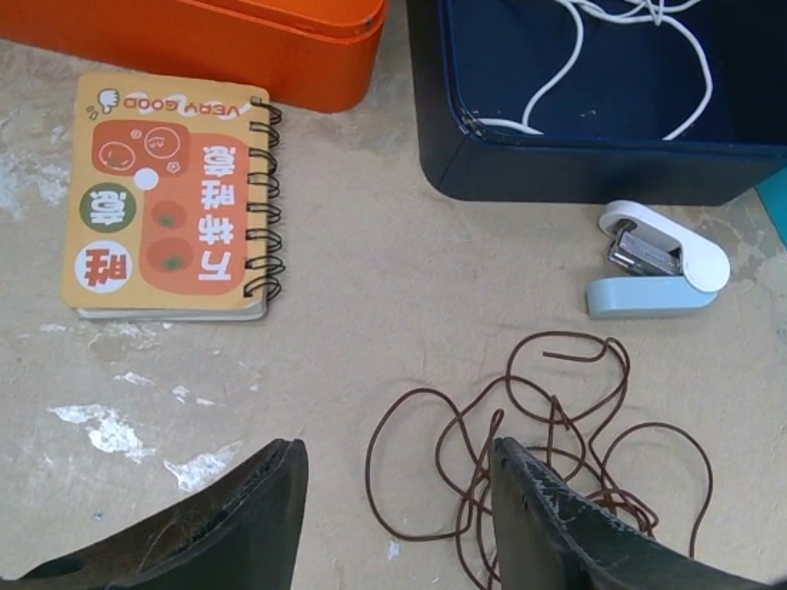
Q: Is the white-grey stapler near (674, 265) more than 12 cm wide, edge to edge? True or false?
A: false
Q: Looking at the spiral notebook near (173, 215), how wide is it (centimeters)?
A: The spiral notebook near (173, 215) measures 8.3 cm across.
Q: What's the camera's distance to the white-grey stapler near (674, 265) (centimeters)?
A: The white-grey stapler near (674, 265) is at a depth of 29.7 cm.
